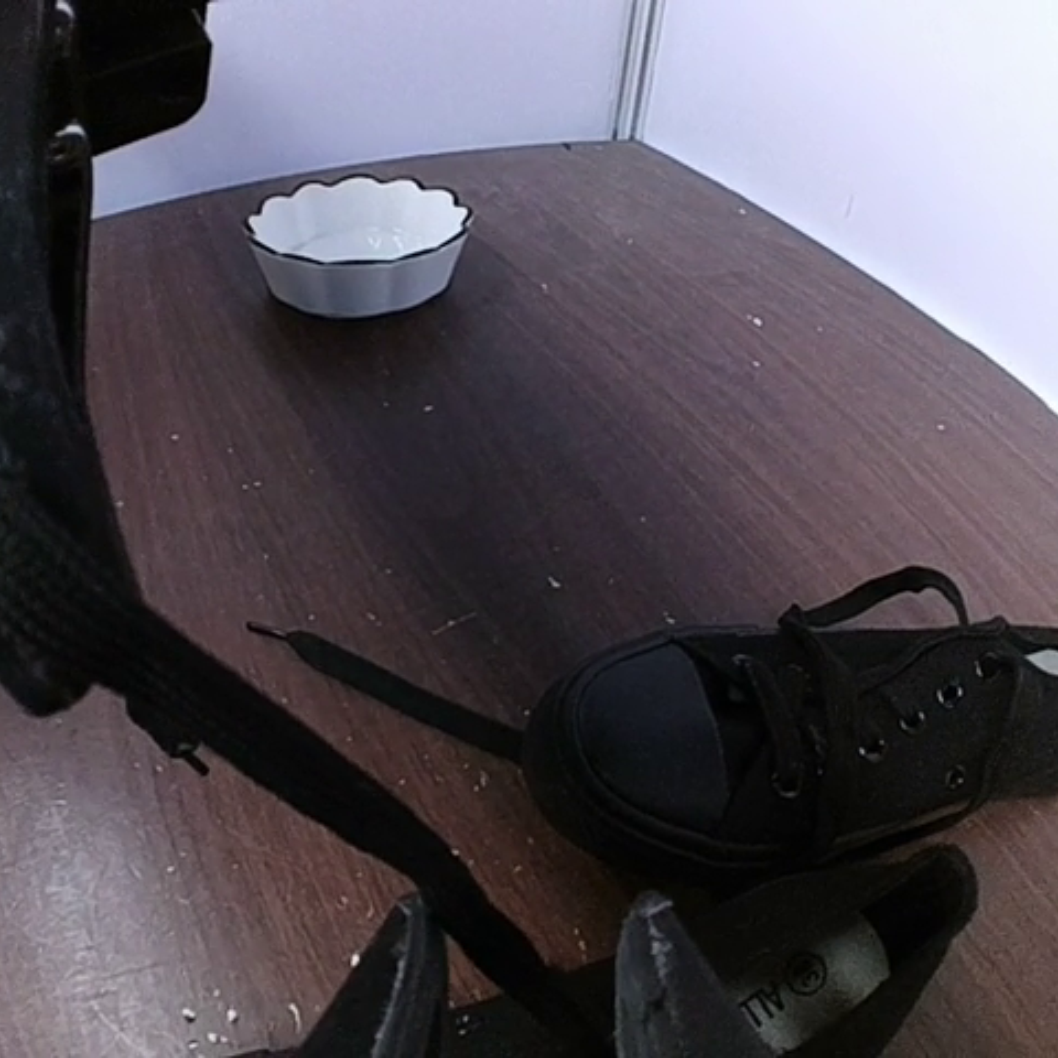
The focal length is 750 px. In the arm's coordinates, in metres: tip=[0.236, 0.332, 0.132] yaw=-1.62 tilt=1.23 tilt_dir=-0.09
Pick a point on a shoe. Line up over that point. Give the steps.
Shoe: pixel (702, 754)
Where the gripper would land: (497, 1013)
Offset right in the image: about 0.055 m
Offset up in the image: about 0.068 m
Image right, in the arm's axes = (cos(yaw), sin(yaw)) = (cos(-1.62), sin(-1.62)) = (-0.049, -0.999)
Image up, in the arm's axes = (-sin(yaw), cos(yaw)) = (0.999, -0.049)
Move = offset right * image right + offset up * image up = 0.055 * (-0.049, -0.999) + 0.068 * (0.999, -0.049) = (0.065, -0.058) m
Target = tip + move = (0.236, 0.332) + (0.065, -0.058) = (0.301, 0.274) m
Distance to move = sqrt(0.065^2 + (-0.058)^2) = 0.087 m
Already lined up (within 0.02 m)? 0.087 >= 0.02, so no
